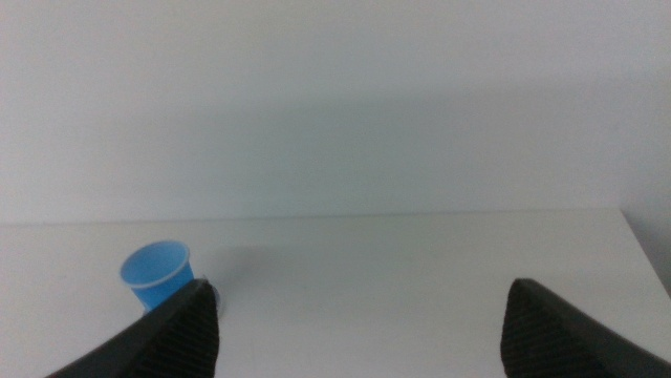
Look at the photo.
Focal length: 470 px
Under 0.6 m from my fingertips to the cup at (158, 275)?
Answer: yes
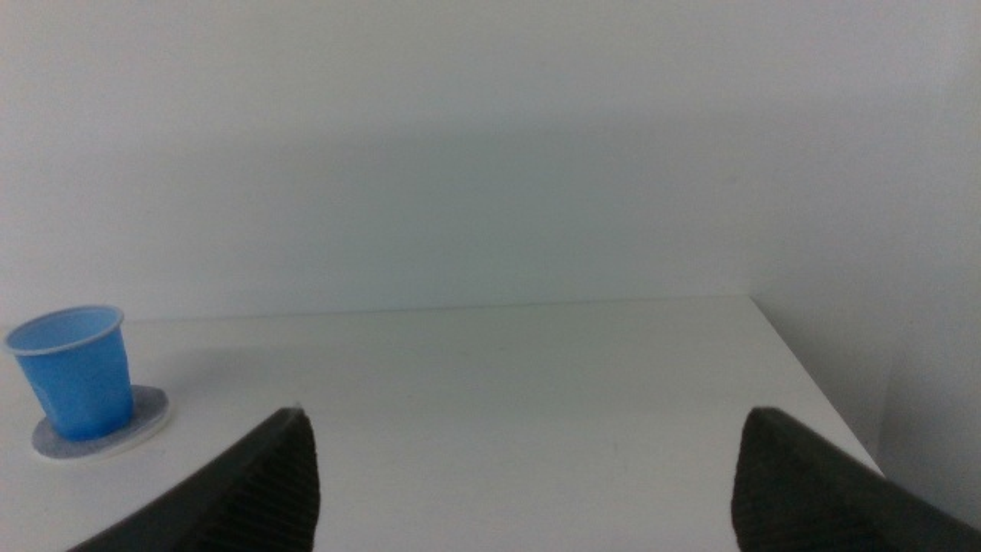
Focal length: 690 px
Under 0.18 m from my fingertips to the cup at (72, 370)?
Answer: no
